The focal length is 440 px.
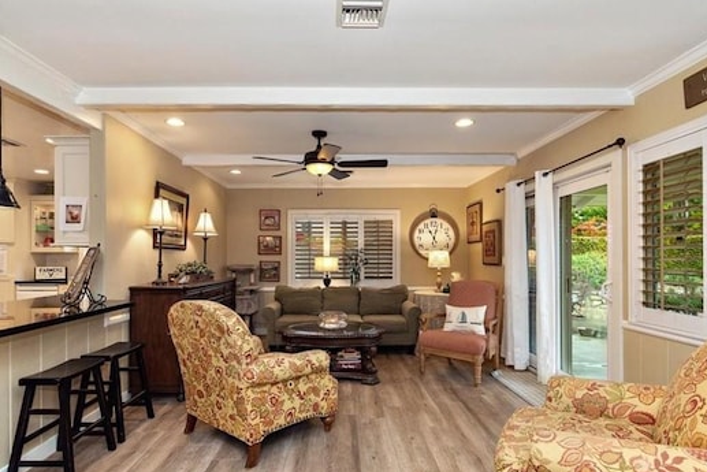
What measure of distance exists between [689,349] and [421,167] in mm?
3537

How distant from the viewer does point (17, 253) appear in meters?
6.24

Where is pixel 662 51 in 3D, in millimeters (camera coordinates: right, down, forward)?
(1865, -1110, 2795)

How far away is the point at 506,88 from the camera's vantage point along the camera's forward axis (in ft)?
10.9

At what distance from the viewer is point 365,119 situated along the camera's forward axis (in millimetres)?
3979

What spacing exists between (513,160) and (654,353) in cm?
284

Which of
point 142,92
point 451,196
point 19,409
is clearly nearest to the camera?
point 19,409

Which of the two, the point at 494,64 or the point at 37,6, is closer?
the point at 37,6

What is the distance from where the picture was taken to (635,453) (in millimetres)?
1467

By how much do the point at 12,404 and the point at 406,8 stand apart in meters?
3.10

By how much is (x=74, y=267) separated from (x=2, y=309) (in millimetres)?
3933

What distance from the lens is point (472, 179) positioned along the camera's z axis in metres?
6.85

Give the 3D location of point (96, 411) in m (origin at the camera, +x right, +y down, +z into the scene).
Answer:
(-2.06, 1.41, 3.42)

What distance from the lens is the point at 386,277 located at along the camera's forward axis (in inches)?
284

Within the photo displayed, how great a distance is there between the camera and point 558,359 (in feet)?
14.6

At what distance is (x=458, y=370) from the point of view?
503 centimetres

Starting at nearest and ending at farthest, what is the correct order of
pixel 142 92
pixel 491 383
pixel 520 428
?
pixel 520 428 → pixel 142 92 → pixel 491 383

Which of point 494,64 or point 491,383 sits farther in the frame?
point 491,383

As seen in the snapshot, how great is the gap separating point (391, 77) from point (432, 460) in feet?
8.31

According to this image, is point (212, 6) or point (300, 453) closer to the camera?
point (212, 6)

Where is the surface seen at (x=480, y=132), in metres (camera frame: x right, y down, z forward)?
(1.25, -1.02, 4.46)

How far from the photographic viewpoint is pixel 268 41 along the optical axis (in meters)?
2.58

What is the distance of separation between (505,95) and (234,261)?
17.0 feet
